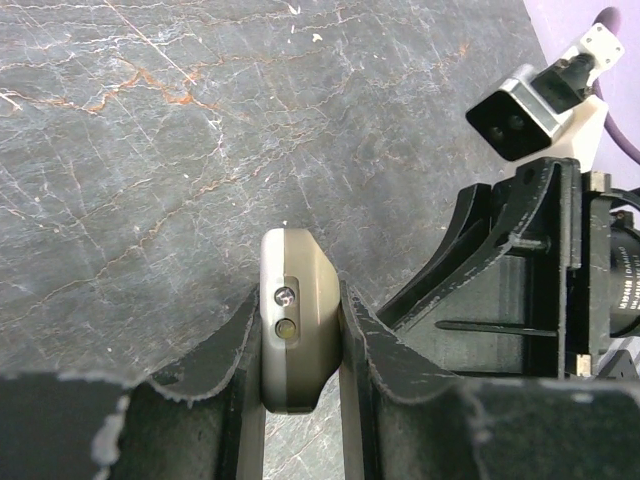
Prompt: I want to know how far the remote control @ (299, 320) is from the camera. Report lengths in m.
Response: 0.107 m

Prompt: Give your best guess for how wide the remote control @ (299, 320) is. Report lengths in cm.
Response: 2.0 cm

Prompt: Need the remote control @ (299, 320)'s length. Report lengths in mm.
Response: 46 mm

